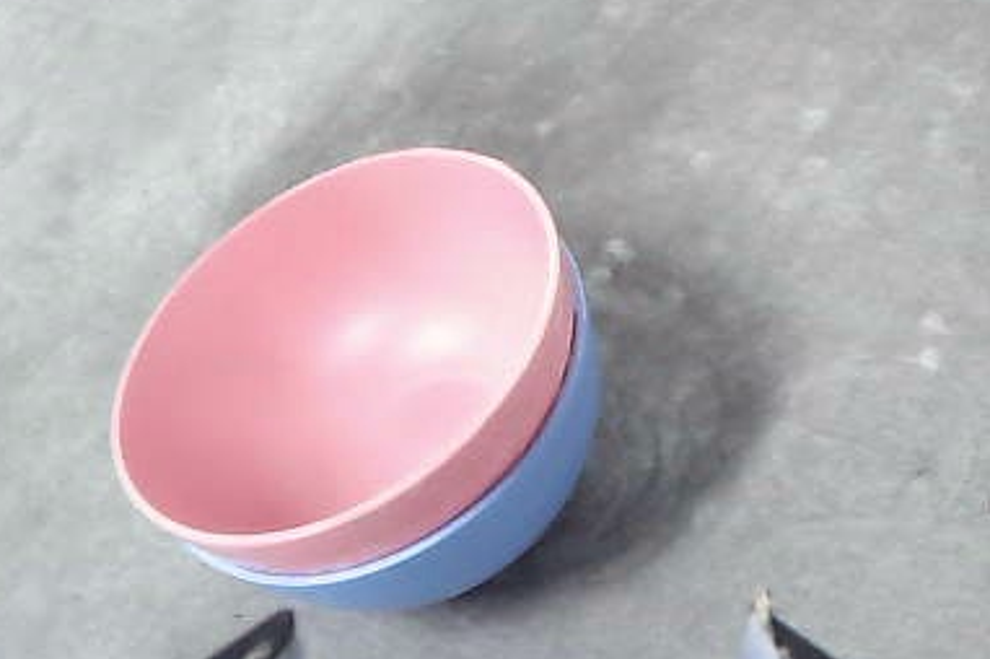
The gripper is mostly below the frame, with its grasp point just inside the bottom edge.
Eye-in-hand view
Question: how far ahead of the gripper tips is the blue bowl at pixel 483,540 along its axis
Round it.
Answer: 0.16m along the approach axis.

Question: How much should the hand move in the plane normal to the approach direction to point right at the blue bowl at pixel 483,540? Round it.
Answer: It's 0.01m left and 0.07m down in the gripper's frame.

